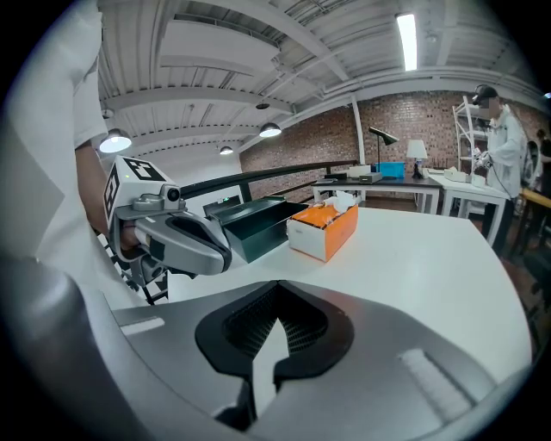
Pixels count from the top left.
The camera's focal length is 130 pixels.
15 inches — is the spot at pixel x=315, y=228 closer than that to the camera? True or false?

True.

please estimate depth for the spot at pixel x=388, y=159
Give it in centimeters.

192.2 centimeters from the camera.

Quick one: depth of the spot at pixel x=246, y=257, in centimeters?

Close to 25.7 centimeters.

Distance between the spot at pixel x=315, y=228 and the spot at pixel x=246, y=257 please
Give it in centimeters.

Close to 14.9 centimeters.

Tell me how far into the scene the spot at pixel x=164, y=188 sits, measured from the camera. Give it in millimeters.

I'd say 128 millimeters.

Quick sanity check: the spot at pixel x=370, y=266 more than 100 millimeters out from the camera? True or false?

True.

